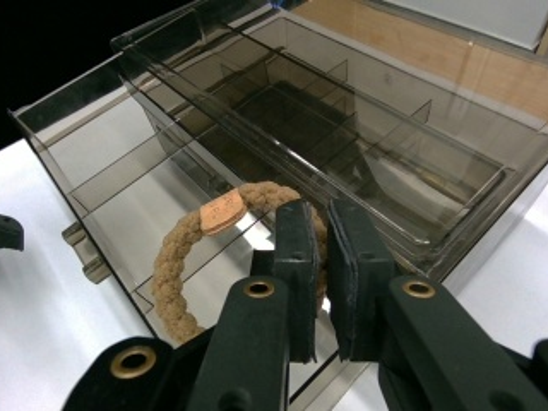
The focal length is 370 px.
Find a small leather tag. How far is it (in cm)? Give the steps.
Pixel: (221, 213)
Edge pixels: (200, 224), (241, 202)
Apparent size = sqrt((241 - 200)^2 + (224 - 202)^2) = 47 px
Real size: about 1.3 cm
Depth = focal length * real size / apparent size = 370 * 1.3 / 47 = 10.2 cm
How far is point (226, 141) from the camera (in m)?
0.182
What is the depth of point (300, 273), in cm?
7.7
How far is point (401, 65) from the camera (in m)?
0.237
